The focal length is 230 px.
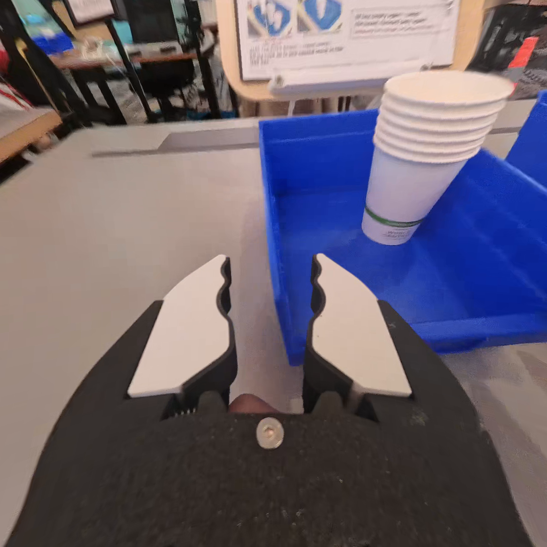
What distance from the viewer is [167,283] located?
0.270 metres

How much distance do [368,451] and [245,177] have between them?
0.425 m

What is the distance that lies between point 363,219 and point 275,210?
0.391ft

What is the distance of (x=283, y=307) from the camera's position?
14.0 cm

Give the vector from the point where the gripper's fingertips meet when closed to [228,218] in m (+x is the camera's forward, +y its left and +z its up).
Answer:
(0.196, 0.065, 0.071)

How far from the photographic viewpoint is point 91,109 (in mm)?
2214

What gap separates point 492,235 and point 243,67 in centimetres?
35.6

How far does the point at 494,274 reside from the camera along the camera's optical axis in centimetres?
20.8

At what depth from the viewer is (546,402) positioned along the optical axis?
0.574 feet

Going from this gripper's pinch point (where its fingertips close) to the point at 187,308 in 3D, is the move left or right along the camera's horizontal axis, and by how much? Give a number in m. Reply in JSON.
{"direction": "left", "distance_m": 0.032}

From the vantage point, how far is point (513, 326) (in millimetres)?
154

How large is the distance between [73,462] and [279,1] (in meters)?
0.453

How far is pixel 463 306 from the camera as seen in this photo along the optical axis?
8.96 inches

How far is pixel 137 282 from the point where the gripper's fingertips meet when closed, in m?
0.208

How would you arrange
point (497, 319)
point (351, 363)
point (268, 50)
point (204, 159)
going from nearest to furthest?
point (351, 363), point (497, 319), point (268, 50), point (204, 159)

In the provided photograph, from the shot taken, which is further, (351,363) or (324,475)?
(351,363)

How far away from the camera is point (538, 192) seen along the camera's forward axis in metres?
0.176

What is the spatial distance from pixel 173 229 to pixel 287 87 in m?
0.248

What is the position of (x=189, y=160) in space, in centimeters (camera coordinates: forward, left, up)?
(46.8, 17.2, 23.0)

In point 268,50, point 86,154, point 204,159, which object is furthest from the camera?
point 86,154

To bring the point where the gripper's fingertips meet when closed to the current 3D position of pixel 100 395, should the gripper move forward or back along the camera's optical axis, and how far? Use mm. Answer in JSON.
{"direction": "back", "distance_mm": 84}

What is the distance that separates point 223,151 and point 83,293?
0.373 m

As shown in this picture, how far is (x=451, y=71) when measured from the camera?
0.204m

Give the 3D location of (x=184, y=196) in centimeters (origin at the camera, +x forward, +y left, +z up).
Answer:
(38.4, 14.9, 12.9)

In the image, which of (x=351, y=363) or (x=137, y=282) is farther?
(x=137, y=282)

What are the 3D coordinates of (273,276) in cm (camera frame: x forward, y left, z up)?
(14.2, 0.0, -0.2)

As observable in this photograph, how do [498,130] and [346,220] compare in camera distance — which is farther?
[498,130]
